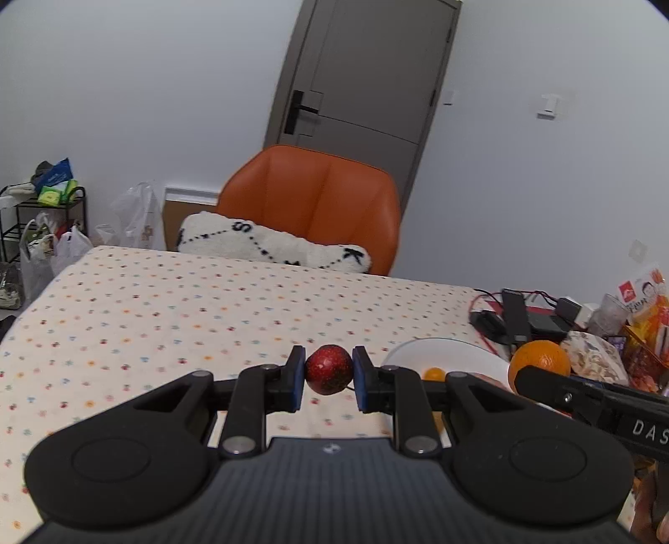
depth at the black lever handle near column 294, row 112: 143.3 cm
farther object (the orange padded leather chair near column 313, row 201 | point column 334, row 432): the orange padded leather chair near column 313, row 201
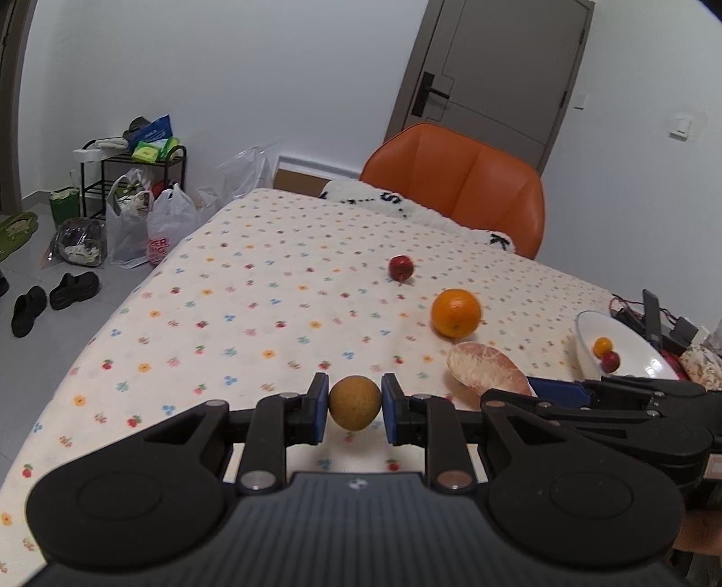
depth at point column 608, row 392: 16.9 cm
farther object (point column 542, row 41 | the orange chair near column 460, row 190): point column 542, row 41
